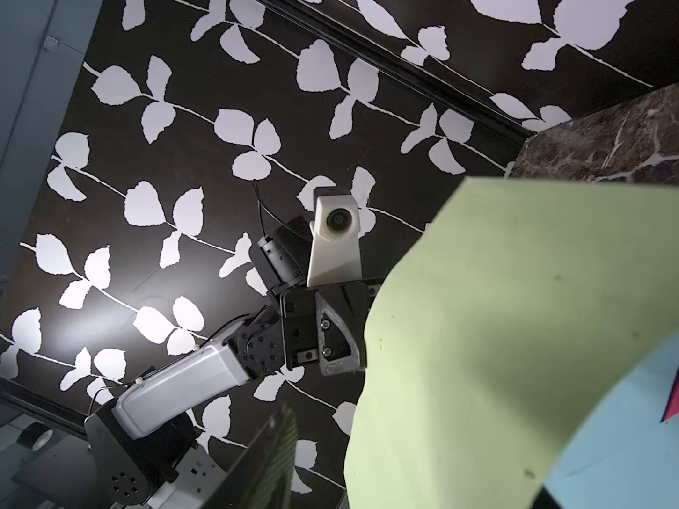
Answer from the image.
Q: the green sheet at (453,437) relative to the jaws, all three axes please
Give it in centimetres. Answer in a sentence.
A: In the tool frame, the green sheet at (453,437) is offset from the fingertips by 2.2 cm to the right, 0.3 cm down and 0.4 cm back.
